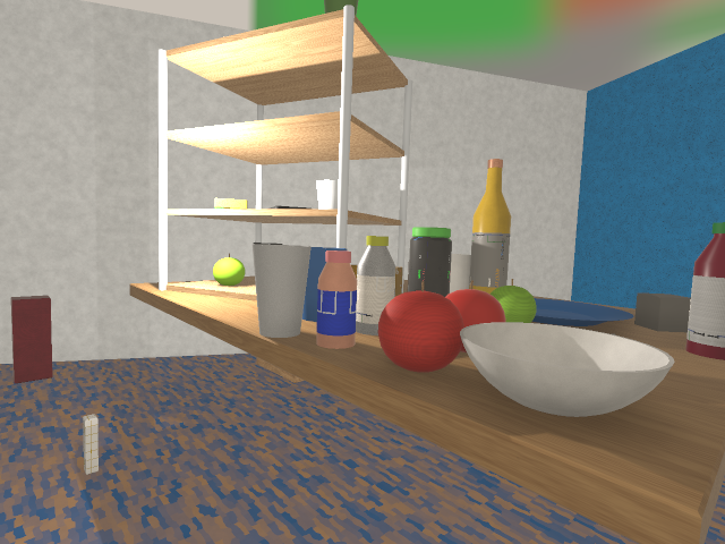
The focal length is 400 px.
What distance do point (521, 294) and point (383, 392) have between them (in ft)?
1.048

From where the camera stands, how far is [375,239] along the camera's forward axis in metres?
0.530

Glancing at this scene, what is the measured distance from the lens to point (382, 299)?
1.724 feet

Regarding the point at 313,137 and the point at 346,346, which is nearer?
the point at 346,346

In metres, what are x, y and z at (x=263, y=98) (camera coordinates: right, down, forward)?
(-0.266, -0.466, 1.067)

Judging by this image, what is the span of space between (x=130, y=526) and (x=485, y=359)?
4.893 feet

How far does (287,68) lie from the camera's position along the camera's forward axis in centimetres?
87.6

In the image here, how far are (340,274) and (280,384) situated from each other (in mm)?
2283

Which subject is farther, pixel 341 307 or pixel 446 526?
pixel 446 526

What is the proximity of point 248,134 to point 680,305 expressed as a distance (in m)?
0.819

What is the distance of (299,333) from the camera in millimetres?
518

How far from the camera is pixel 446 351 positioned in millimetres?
357

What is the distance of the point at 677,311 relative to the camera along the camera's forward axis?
62.2 cm

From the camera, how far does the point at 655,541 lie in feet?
0.668

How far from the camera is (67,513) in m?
1.324

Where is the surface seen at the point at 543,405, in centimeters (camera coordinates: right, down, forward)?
(12.9, 9.5, 28.4)

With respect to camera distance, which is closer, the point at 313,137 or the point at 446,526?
the point at 313,137
